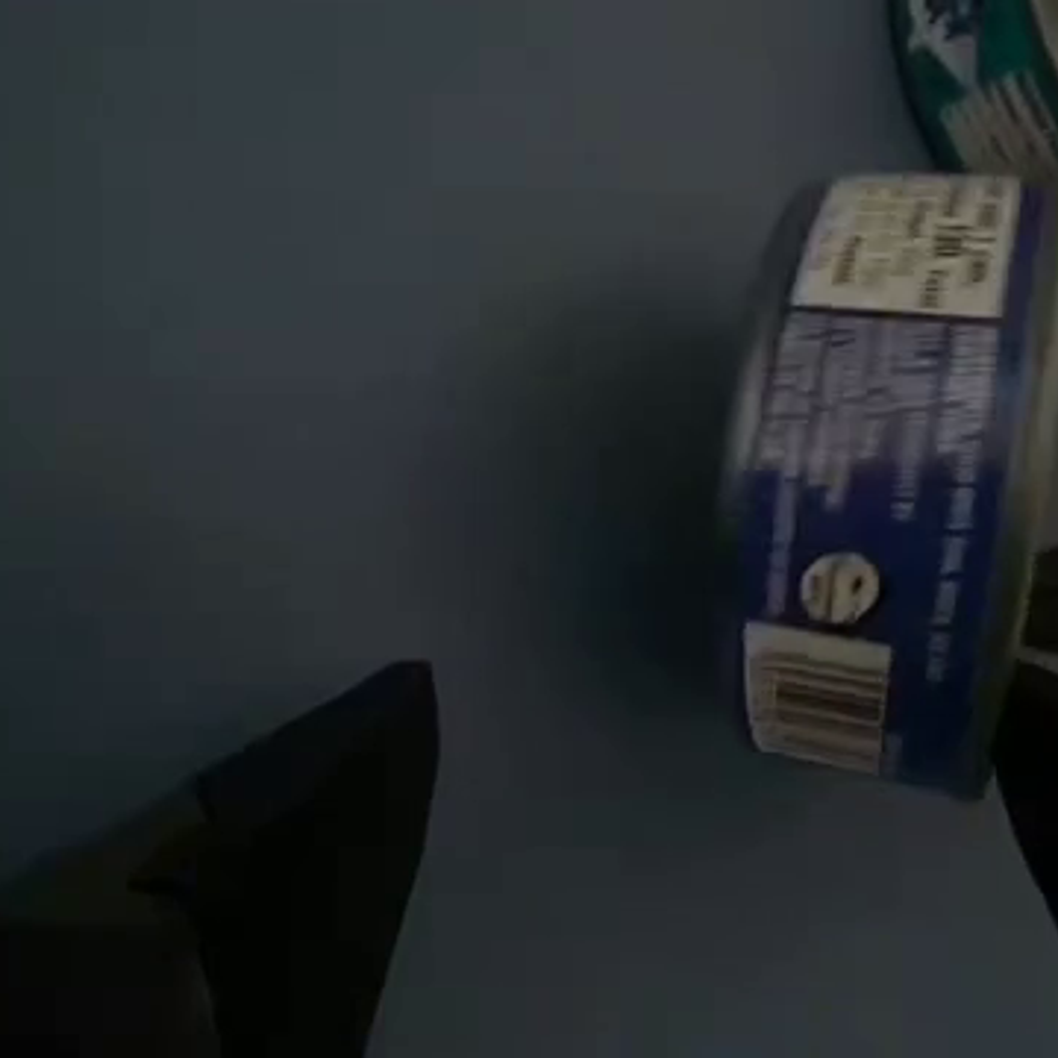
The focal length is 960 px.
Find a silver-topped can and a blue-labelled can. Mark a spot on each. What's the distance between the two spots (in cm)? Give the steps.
Silver-topped can: at (1035, 74), depth ≈ 21.4 cm
Blue-labelled can: at (918, 292), depth ≈ 10.5 cm
Gap across the image ≈ 9.9 cm
Depth gap = 21.4 - 10.5 = 10.9 cm
Straight-line distance = sqrt(gap across the image^2 + depth gap^2) = sqrt(9.9^2 + 10.9^2) = 14.7 cm
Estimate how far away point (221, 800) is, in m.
0.07
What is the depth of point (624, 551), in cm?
15.5
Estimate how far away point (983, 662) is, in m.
0.10
